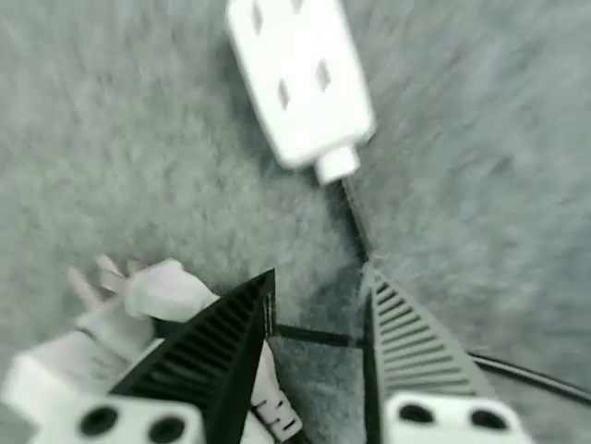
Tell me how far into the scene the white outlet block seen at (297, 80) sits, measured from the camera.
About 11.5 cm.
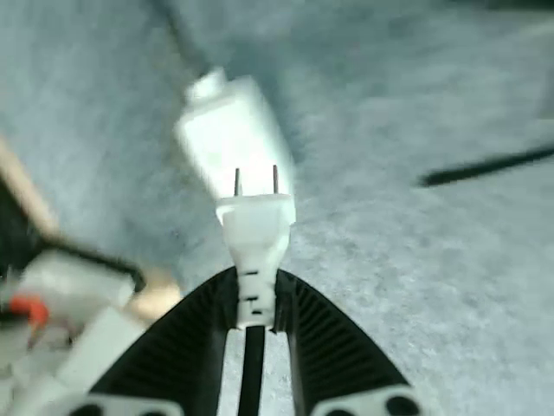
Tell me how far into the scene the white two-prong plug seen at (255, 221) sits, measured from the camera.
About 12.3 cm.
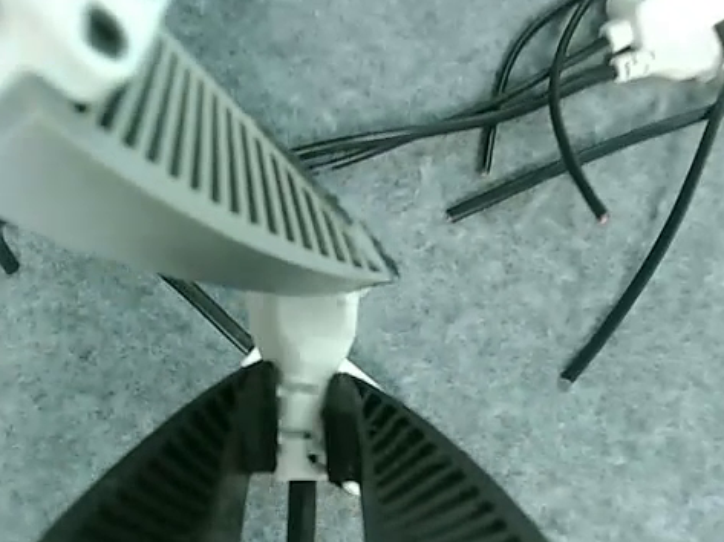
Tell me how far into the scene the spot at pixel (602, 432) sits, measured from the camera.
About 23.3 cm.
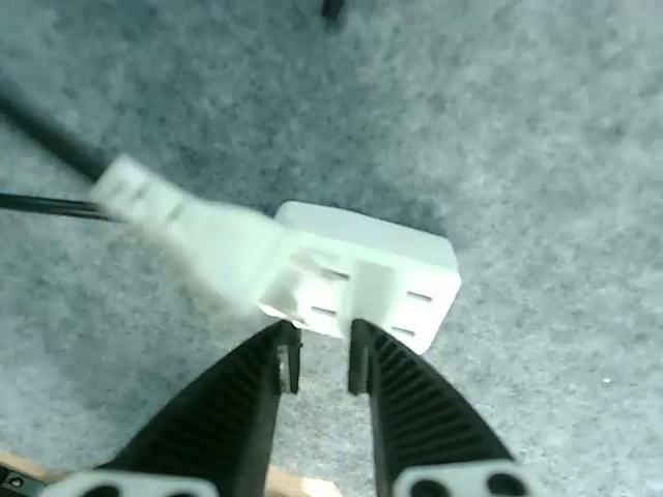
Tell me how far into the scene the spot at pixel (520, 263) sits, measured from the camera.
About 11.8 cm.
